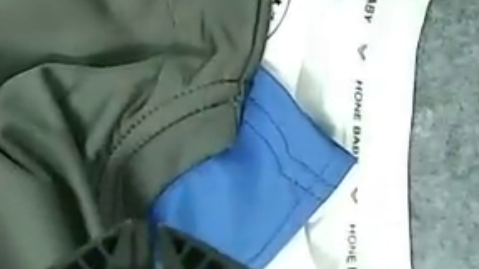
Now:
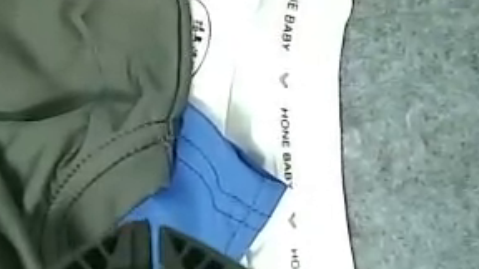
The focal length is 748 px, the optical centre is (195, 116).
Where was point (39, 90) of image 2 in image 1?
[108, 37]
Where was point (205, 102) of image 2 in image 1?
[277, 66]
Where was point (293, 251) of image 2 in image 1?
[351, 226]
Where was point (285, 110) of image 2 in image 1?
[360, 82]
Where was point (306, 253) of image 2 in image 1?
[364, 229]
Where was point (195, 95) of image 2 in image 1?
[268, 59]
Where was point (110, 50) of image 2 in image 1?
[186, 3]
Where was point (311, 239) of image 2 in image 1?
[370, 217]
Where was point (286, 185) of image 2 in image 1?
[354, 158]
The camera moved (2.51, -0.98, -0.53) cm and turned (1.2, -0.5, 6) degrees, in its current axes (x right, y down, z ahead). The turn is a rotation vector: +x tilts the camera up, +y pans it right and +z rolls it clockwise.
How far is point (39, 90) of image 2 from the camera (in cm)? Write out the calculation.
Same point in image 1: (108, 37)
Lens distortion: small
With the camera's turn undone = (108, 37) rotated by (-1.2, 0.5, -6) degrees = (108, 62)
Shift in x = 108 - 39 = 69 px
Pixels from centre = 108 - 195 = -87 px
Depth = (focal length · move right - pixels from centre · move ahead) / shift = (748 · 2.51 - (-87) · (-0.53)) / 69 = (1877.48 - 46.11) / 69 = 1831.37 / 69 = 26.5 cm
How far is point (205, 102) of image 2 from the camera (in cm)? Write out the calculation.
Same point in image 1: (277, 66)
Lens distortion: small
With the camera's turn undone = (277, 66) rotated by (-1.2, 0.5, -6) degrees = (279, 73)
Shift in x = 279 - 205 = 74 px
Pixels from centre = 279 - 195 = 84 px
Depth = (focal length · move right - pixels from centre · move ahead) / shift = (748 · 2.51 - 84 · (-0.53)) / 74 = (1877.48 - (-44.52)) / 74 = 1922 / 74 = 26.0 cm
